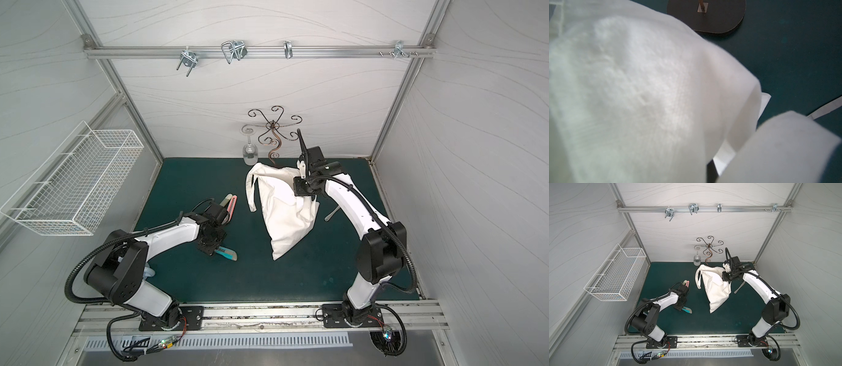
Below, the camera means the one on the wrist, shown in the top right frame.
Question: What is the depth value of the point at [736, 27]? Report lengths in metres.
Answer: 0.265 m

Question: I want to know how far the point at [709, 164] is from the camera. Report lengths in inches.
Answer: 2.7 in

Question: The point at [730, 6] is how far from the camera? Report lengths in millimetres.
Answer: 265 mm

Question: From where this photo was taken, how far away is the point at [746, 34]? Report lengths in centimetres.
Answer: 26.7 cm

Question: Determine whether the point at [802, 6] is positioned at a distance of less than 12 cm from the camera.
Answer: no

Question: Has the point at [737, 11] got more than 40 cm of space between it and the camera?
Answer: no

